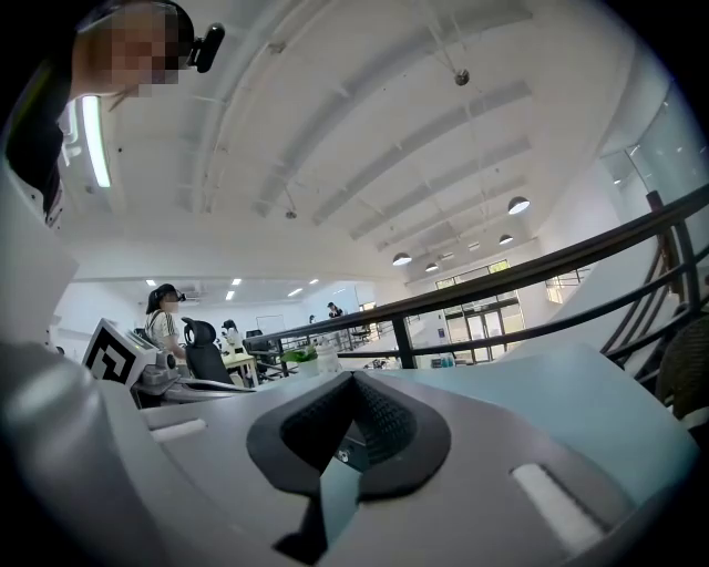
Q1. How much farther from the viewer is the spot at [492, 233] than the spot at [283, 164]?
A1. approximately 7.5 feet

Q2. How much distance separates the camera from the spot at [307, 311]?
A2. approximately 17.6 feet

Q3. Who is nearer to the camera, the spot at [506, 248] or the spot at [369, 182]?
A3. the spot at [369, 182]

